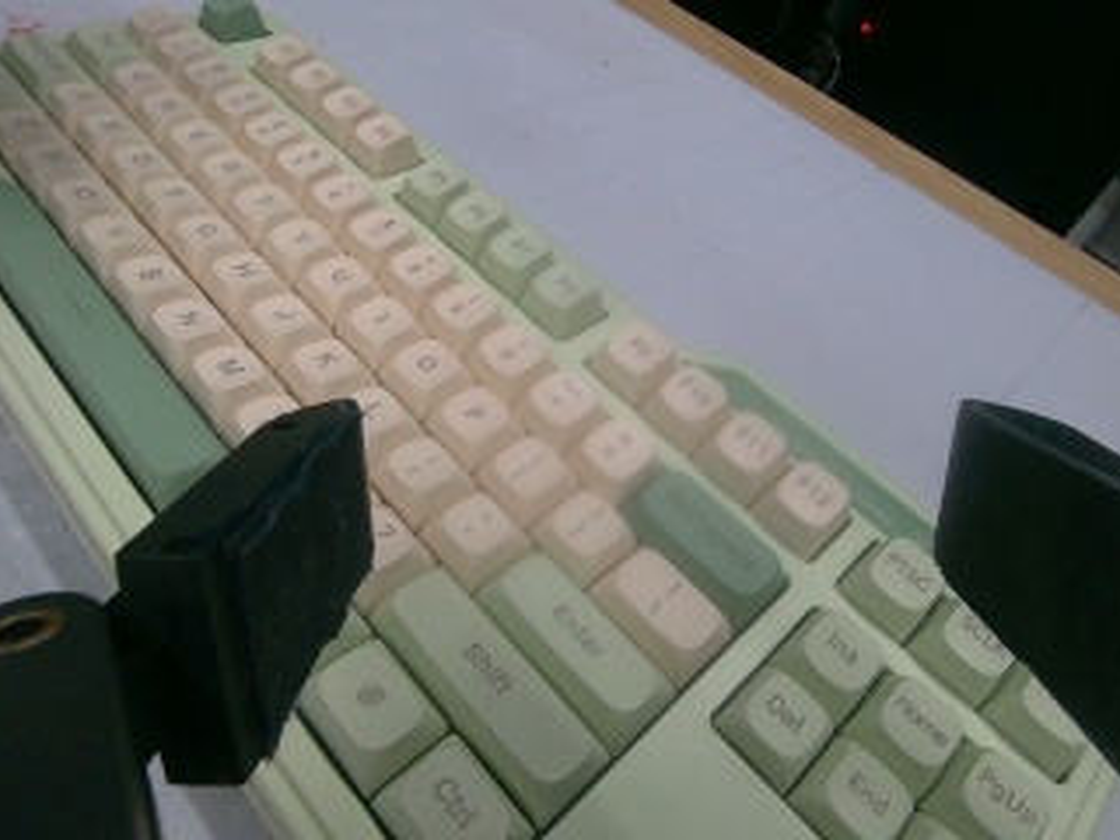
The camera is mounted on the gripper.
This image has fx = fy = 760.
What would a ruler say the key near <509, 715> is, lengthwise, in centimeters? A rough figure will do. Tell me briefly.

Around 5 cm, longest side.

How far off is the keyboard from whoever took this picture, in centimeters? A rough figure will do. Tell me briefly.

Depth: 15 cm.

Would the key near <509, 715> go between two walls 3 cm apart? Answer yes or no.

yes

